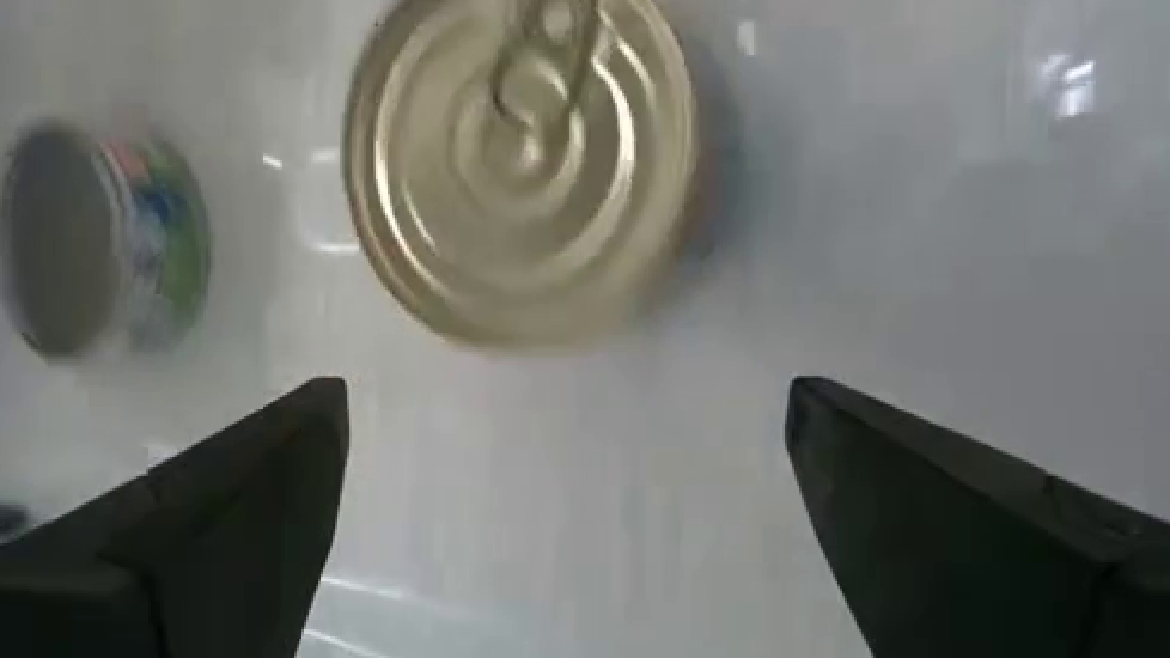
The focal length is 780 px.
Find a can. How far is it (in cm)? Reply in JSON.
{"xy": [101, 242], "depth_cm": 25.3}
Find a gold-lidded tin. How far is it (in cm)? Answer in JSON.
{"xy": [458, 214], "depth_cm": 16.9}
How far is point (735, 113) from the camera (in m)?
0.18
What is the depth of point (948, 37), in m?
0.15
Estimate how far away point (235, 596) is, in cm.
7.2
